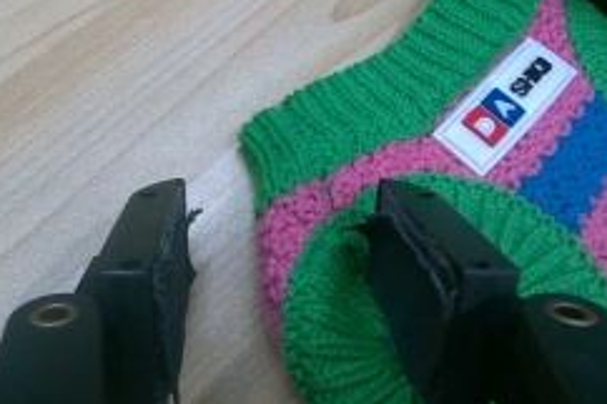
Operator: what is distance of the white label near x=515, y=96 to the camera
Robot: 12.5 cm
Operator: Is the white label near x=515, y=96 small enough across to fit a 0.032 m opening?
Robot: yes
